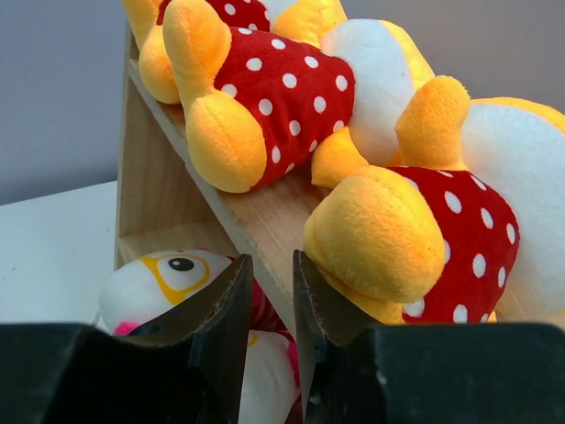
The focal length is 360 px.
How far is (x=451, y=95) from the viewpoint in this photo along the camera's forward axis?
150mm

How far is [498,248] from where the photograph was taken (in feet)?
0.44

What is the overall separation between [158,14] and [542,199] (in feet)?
0.78

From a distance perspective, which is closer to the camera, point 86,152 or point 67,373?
point 67,373

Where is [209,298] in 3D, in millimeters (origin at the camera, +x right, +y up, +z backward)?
(-19, -23, -95)

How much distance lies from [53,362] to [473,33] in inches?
14.49

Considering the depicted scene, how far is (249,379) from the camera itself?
0.23 meters

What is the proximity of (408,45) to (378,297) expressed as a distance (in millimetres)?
165

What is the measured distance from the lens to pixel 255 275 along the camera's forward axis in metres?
0.18

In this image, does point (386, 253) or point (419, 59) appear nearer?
point (386, 253)

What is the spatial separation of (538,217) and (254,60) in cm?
14.8

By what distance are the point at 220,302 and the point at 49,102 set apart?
705 mm

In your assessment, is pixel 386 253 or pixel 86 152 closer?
pixel 386 253

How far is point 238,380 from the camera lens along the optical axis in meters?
0.12

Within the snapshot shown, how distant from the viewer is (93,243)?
65.2cm

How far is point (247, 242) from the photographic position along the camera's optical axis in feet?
0.61

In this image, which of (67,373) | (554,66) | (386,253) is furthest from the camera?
(554,66)

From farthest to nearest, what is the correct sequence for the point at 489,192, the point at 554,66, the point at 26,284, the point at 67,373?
the point at 26,284
the point at 554,66
the point at 489,192
the point at 67,373

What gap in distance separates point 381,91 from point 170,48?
11.3cm

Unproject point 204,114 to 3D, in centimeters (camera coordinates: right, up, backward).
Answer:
(-3.3, 4.2, -15.7)

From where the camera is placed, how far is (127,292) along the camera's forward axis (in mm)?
274

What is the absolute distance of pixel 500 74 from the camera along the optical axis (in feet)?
0.98

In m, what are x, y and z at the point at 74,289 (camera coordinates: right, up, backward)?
(-0.333, -0.124, -0.578)
